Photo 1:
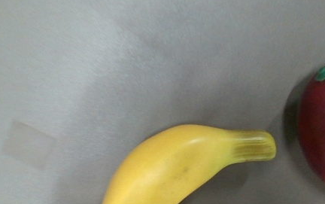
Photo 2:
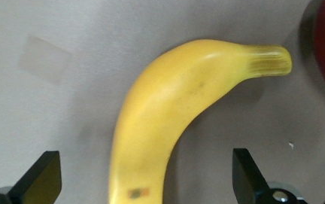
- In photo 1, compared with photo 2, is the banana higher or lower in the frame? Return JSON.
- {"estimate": "lower"}
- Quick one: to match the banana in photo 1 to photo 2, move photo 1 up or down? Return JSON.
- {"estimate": "up"}
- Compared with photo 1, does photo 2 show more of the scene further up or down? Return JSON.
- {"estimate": "down"}
